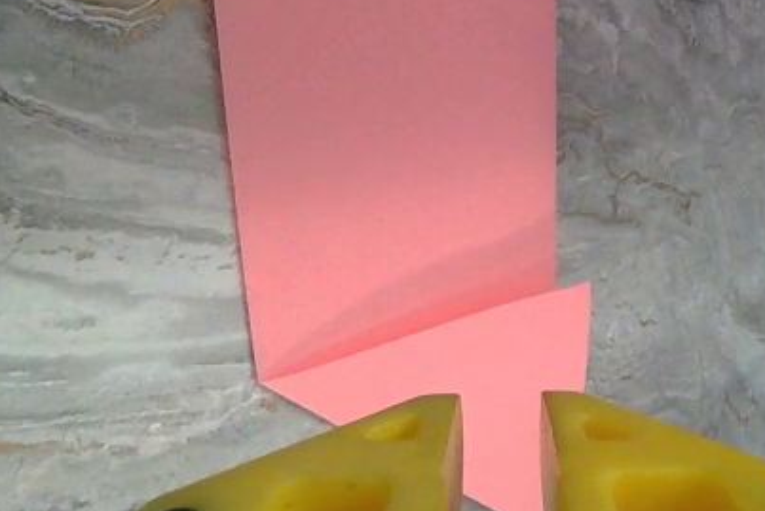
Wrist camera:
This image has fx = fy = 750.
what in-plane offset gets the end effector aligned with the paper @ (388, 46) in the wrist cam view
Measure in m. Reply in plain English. In the wrist camera view, aligning the jaws with the paper @ (388, 46) takes a move of 0.026 meters to the left and 0.017 meters up.
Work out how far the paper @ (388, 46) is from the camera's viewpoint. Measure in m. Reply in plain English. The range from the camera to the paper @ (388, 46) is 0.179 meters.
